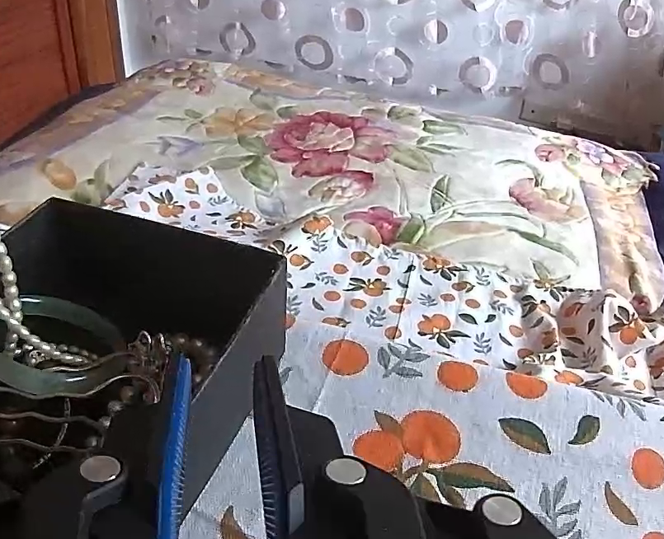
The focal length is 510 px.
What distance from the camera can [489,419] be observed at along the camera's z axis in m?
0.208

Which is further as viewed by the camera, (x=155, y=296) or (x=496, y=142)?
(x=496, y=142)

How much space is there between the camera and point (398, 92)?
193.2 centimetres

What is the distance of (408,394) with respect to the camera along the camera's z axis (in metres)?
0.217

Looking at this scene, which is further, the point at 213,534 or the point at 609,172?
the point at 609,172

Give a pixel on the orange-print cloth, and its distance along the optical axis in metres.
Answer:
(514, 450), 0.196 metres

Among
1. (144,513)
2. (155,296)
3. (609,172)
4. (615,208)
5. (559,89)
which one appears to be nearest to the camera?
(144,513)

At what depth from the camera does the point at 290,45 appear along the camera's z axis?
191.3cm

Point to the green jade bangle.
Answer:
[38,379]

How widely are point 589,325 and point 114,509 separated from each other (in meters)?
0.652

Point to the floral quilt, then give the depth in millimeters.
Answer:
[390,153], 1008 millimeters

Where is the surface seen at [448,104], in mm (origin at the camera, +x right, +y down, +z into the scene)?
(481, -638, 1909)

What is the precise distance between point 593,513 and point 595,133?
6.449 feet

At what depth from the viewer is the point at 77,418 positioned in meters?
0.166

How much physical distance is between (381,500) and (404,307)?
0.589 m

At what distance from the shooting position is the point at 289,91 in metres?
1.249

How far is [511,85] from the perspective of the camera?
1.797 m

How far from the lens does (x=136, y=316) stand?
0.741 feet

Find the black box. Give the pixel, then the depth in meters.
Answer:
[143, 269], 0.215 meters

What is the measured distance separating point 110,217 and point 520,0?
1.866 meters

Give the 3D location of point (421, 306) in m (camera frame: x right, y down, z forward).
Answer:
(0.118, 0.048, 0.661)

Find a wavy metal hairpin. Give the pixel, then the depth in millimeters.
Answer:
(11,417), 159 millimeters
